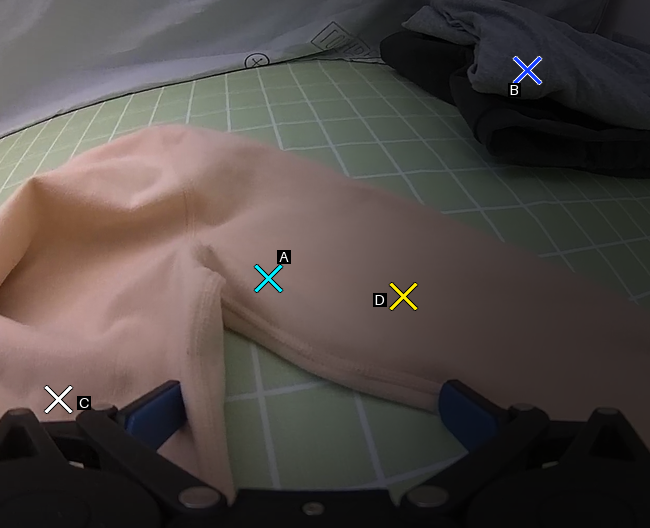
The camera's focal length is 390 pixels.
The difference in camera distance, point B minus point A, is 1.7 inches.
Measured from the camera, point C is 4.9 inches away.
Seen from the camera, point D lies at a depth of 7.1 inches.
